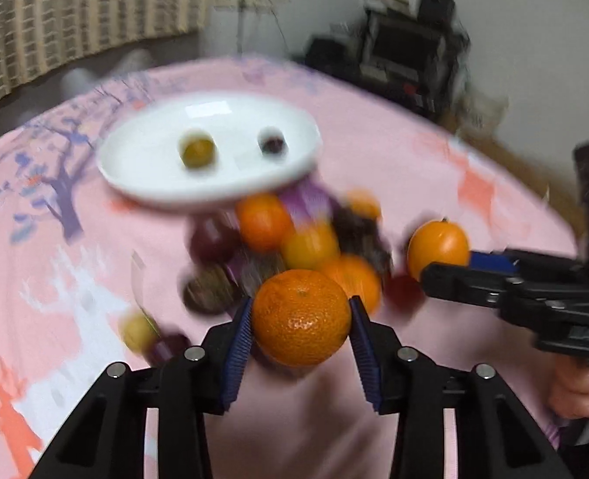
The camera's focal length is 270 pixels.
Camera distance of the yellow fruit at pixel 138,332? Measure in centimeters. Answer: Approx. 13.1 centimeters
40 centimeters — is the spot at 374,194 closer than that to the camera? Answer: Yes
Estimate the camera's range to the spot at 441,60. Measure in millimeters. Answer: Approx. 965 millimeters
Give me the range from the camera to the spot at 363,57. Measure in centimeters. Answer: Approx. 133.5 centimeters
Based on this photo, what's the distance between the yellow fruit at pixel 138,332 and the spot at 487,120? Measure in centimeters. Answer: Approx. 147.8 centimeters
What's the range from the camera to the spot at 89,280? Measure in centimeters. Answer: Approx. 16.2 centimeters
